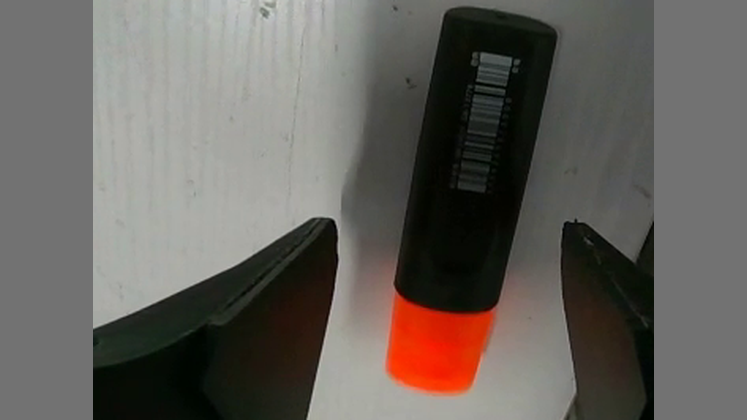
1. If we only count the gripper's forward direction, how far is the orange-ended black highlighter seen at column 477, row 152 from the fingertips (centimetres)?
0.7
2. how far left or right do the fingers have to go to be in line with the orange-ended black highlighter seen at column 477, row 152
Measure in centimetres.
right by 0.7
